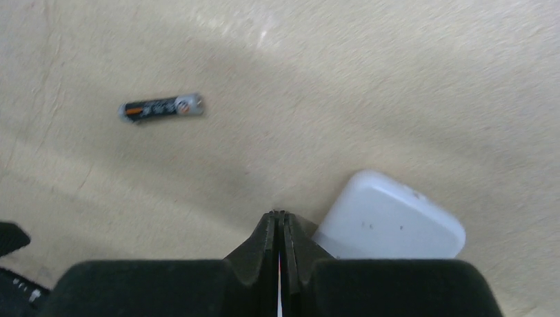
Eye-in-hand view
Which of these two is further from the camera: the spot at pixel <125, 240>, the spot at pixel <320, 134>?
the spot at pixel <125, 240>
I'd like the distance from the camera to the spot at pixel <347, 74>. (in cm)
12.9 cm
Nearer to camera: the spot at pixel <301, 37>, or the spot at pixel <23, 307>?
the spot at pixel <301, 37>
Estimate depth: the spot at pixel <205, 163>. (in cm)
15.5 cm
